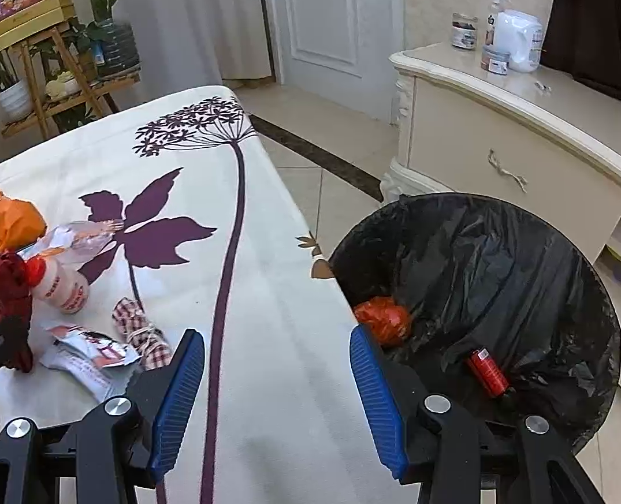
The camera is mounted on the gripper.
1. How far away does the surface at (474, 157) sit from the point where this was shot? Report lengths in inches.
approximately 31.1in
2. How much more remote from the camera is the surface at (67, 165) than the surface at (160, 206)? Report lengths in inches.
approximately 2.7in
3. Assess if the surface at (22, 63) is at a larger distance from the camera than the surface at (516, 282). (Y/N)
Y
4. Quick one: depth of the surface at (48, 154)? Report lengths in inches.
approximately 12.8in
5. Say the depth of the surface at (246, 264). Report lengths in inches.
approximately 7.3in
